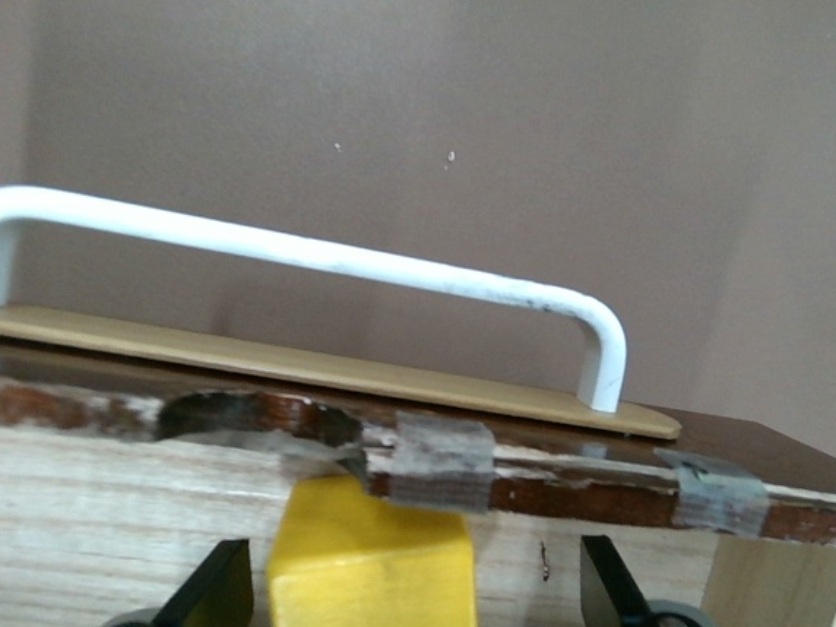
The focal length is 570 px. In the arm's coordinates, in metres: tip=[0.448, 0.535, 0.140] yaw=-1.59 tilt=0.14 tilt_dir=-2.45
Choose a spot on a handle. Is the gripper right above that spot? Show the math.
Handle: at (9, 206)
Where the gripper would land: (416, 547)
Error right in the picture: about -0.090 m
Error up in the picture: about 0.097 m
Picture right, in the arm's axes = (cos(yaw), sin(yaw)) = (cos(-1.59), sin(-1.59)) = (-0.019, -1.000)
Picture up, in the arm's axes = (-sin(yaw), cos(yaw)) = (1.000, -0.019)
Move = error right * picture right + error up * picture up = -0.090 * (-0.019, -1.000) + 0.097 * (1.000, -0.019) = (0.099, 0.088) m
New position = tip + move = (0.448, 0.535) + (0.099, 0.088) = (0.547, 0.623) m
Distance to move = sqrt(0.099^2 + 0.088^2) = 0.132 m
Lined up (within 0.02 m)? 0.132 >= 0.02, so no
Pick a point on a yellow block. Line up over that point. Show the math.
Yellow block: at (370, 576)
Where the gripper would land: (416, 547)
Error right in the picture: about -0.012 m
Error up in the picture: about 0.013 m, after correcting for the viewing angle (in raw pixels, the point is below the landing spot)
Picture right, in the arm's axes = (cos(yaw), sin(yaw)) = (cos(-1.59), sin(-1.59)) = (-0.019, -1.000)
Picture up, in the arm's axes = (-sin(yaw), cos(yaw)) = (1.000, -0.019)
Move = error right * picture right + error up * picture up = -0.012 * (-0.019, -1.000) + 0.013 * (1.000, -0.019) = (0.013, 0.012) m
New position = tip + move = (0.448, 0.535) + (0.013, 0.012) = (0.461, 0.547) m
Distance to move = sqrt(0.013^2 + 0.012^2) = 0.018 m
Lined up before the move (within 0.02 m)? 0.018 < 0.02, so yes
